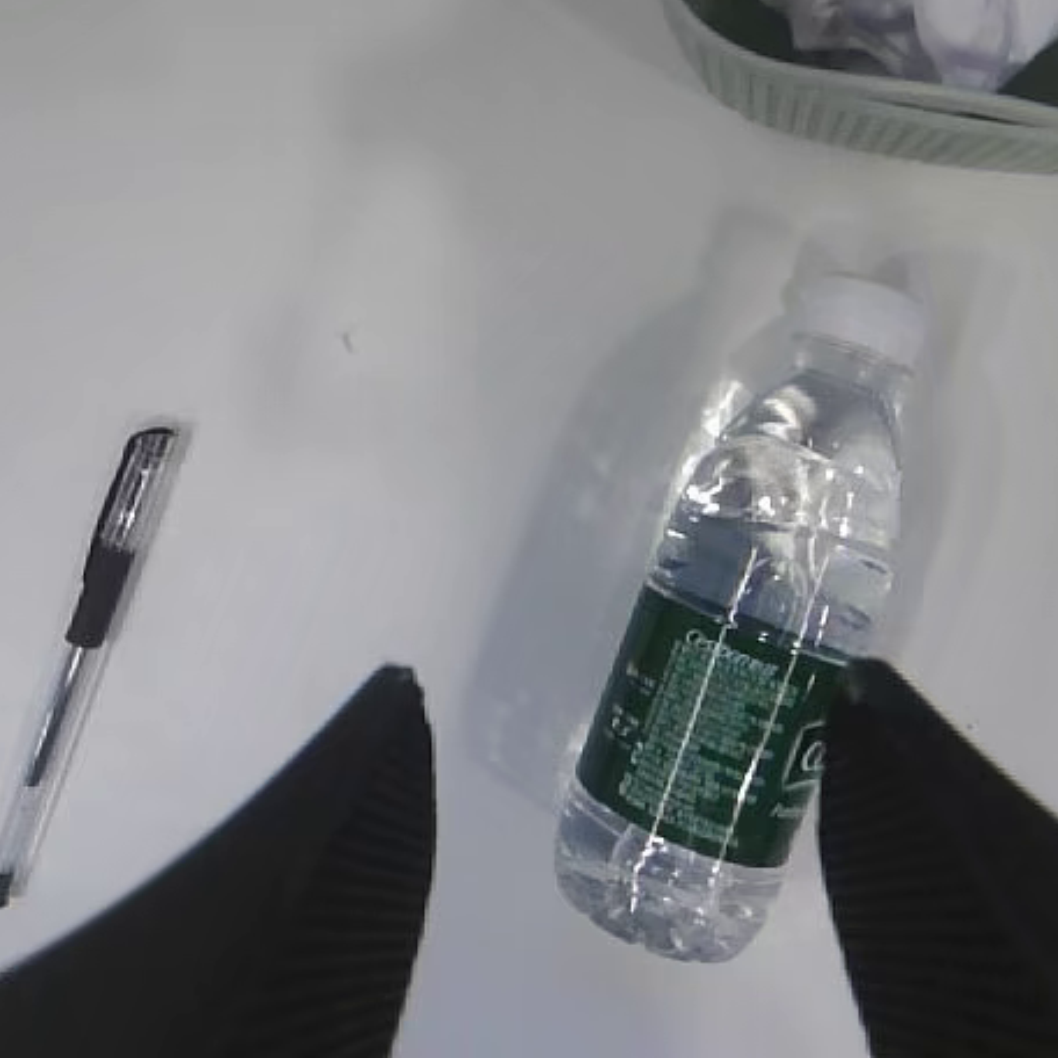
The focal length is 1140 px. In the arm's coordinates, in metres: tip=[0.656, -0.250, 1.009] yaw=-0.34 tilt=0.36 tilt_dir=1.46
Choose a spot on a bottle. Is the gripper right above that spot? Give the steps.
Bottle: pixel (697, 778)
Where the gripper would land: (666, 486)
Error right in the image ≈ 0.009 m
Error up in the image ≈ -0.065 m
Image right, in the arm's axes = (cos(yaw), sin(yaw)) = (cos(-0.34), sin(-0.34)) = (0.943, -0.333)
Image up, in the arm's axes = (-sin(yaw), cos(yaw)) = (0.333, 0.943)
Move = error right × image right + error up × image up = 0.009 × (0.943, -0.333) + (-0.065) × (0.333, 0.943) = (-0.013, -0.064) m
Target = tip + move = (0.656, -0.250) + (-0.013, -0.064) = (0.643, -0.314) m
Distance to move = √((-0.013)² + (-0.064)²) = 0.065 m
Lined up (within 0.02 m)? 0.065 ≥ 0.02, so no
